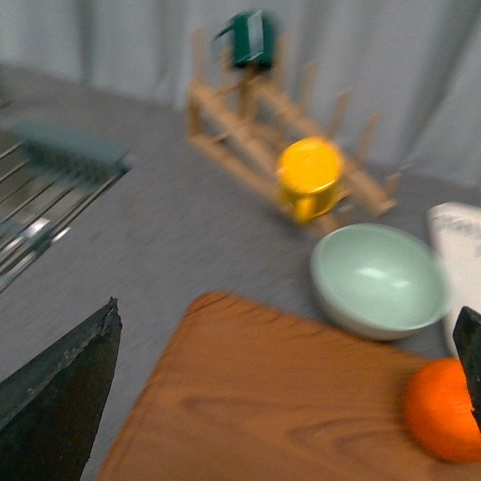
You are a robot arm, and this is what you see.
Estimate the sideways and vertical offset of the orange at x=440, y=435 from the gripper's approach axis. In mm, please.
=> right: 135mm / down: 204mm
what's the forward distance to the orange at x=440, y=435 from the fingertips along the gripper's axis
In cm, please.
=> 11cm
